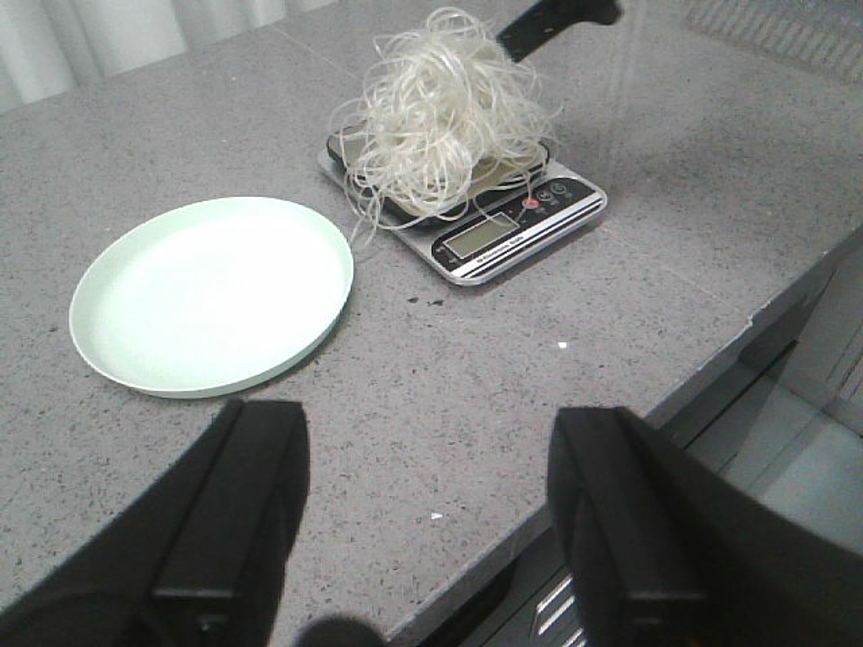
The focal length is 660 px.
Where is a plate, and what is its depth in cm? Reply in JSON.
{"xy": [223, 290], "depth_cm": 45.8}
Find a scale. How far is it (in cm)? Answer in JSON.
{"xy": [514, 225], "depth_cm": 47.3}
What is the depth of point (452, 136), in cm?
46.3
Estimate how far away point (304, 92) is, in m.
0.669
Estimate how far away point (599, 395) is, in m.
0.391
